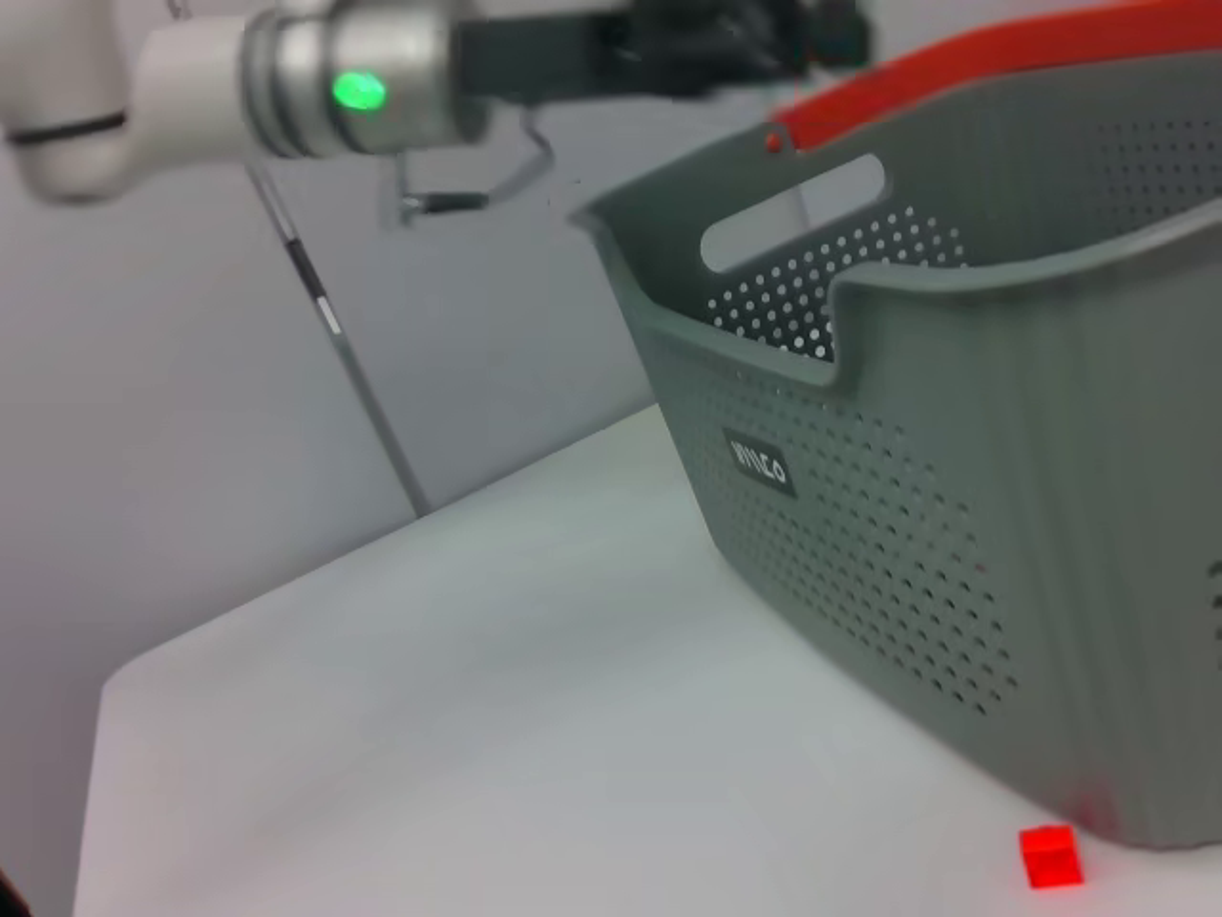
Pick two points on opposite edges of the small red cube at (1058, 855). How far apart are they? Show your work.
Actual size ≈ 1.7 cm
Opposite edges: (1022, 861), (1079, 853)
Apparent size = √((1079 − 1022)² + (861 − 853)²) = 58 px
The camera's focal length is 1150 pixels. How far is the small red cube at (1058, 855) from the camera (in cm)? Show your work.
Distance = focal length × actual size / apparent size = 1150 × 1.7 / 58 = 33.7 cm
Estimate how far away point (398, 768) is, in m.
0.561
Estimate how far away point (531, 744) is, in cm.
53.9
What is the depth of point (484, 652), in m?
0.636
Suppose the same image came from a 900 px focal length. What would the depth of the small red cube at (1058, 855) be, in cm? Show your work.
Distance = focal length × actual size / apparent size = 900 × 1.7 / 58 = 26.4 cm
